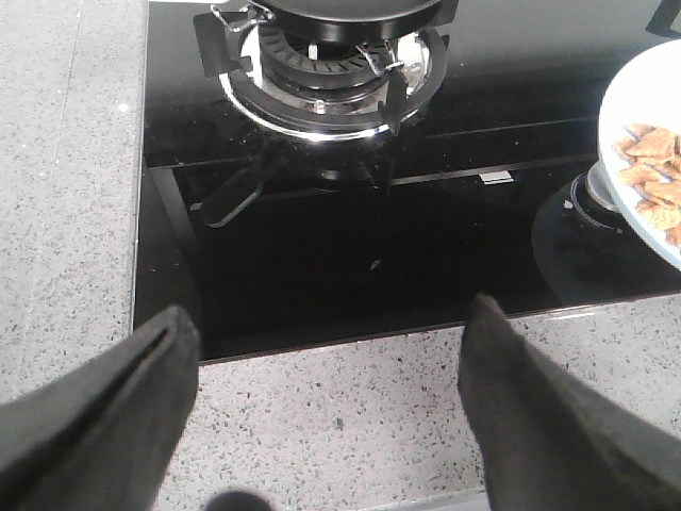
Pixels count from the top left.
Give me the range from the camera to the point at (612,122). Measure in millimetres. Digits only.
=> 320
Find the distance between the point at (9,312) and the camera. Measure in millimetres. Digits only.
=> 307
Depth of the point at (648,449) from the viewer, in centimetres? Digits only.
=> 6.7
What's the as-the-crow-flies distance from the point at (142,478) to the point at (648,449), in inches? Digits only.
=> 3.0
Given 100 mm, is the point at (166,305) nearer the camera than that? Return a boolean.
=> false
